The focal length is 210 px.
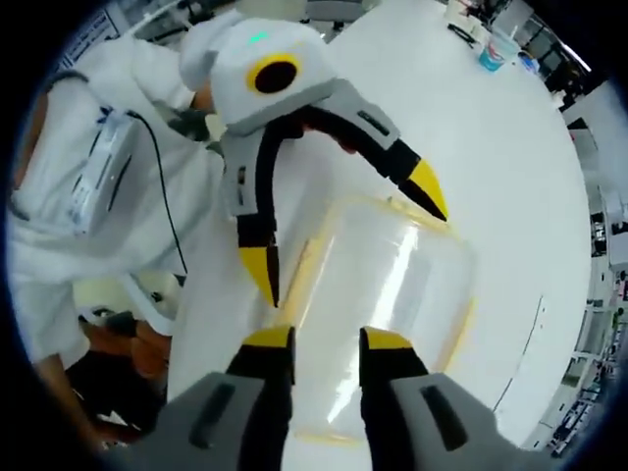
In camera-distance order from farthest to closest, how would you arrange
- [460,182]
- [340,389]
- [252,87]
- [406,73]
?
[406,73] → [460,182] → [340,389] → [252,87]

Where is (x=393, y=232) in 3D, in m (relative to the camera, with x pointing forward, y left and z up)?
(0.217, -0.075, 0.007)

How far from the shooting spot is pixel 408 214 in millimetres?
221

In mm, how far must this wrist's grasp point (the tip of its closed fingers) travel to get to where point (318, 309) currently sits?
78

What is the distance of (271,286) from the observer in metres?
0.14

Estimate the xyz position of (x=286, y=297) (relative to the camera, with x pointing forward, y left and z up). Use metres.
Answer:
(0.202, 0.040, -0.060)

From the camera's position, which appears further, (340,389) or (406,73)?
(406,73)

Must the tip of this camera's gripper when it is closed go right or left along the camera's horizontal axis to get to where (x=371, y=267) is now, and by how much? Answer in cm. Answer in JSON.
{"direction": "right", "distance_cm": 3.7}

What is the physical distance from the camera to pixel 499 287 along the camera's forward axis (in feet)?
0.72

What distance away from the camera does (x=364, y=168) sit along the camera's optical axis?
0.22m

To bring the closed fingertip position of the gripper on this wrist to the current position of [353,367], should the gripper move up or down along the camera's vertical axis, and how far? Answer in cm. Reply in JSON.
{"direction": "down", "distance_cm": 8.7}

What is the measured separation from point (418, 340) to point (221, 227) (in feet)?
0.85

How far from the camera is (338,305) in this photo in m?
0.20

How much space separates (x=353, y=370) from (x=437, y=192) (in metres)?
0.20

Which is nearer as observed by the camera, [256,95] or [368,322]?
[256,95]

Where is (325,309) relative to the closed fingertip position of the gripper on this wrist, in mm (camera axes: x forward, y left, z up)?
(75, 11, -17)

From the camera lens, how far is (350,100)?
0.394 ft

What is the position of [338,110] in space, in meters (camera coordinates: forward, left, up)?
(0.121, -0.009, 0.087)

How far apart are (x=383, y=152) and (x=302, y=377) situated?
23.0cm

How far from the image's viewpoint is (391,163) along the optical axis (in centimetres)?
12.8

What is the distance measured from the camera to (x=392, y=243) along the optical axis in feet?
0.71

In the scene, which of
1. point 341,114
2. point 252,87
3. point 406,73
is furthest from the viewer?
point 406,73

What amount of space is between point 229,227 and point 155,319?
37.3 cm

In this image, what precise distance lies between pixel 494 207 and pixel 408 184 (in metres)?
0.22

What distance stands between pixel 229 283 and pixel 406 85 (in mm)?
384

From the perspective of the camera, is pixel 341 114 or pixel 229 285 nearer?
pixel 341 114

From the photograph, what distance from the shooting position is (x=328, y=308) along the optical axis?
20.3 centimetres
